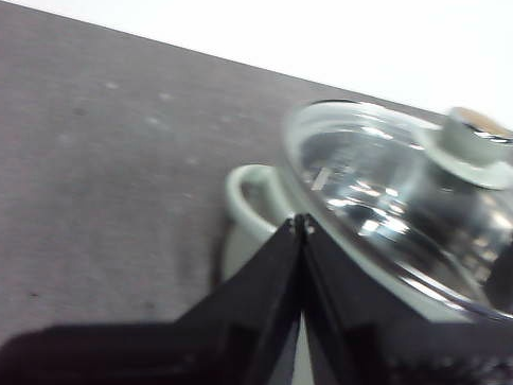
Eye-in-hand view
fingertip aim correction toward the lid at [463, 251] ... Right 14.4 centimeters, then down 17.5 centimeters
remaining fingertip advance to the lid at [463, 251] ... 24.6 centimeters
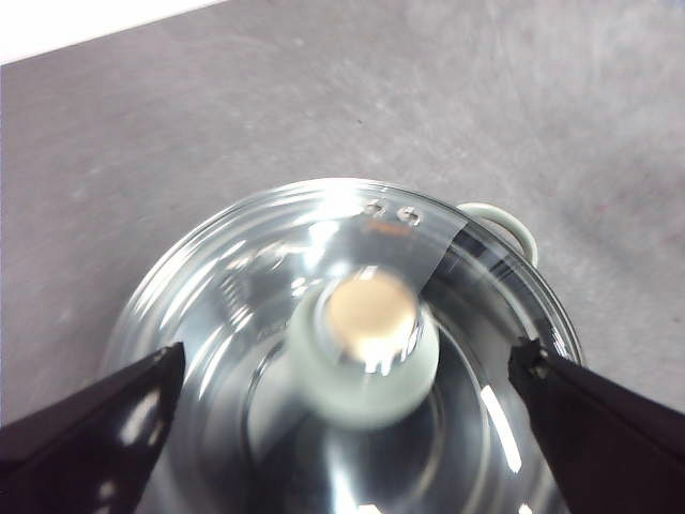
remaining fingertip advance to the lid at [348, 315] ... 7.0 centimeters
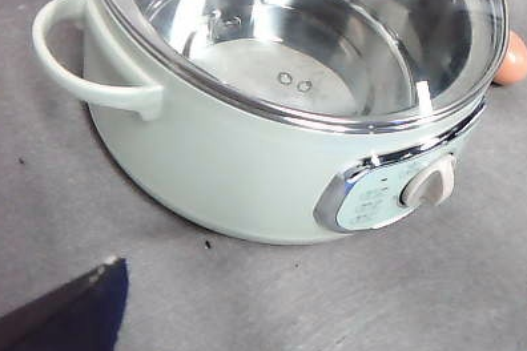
remaining fingertip advance to the pot at [292, 23] ... 35.5 centimeters
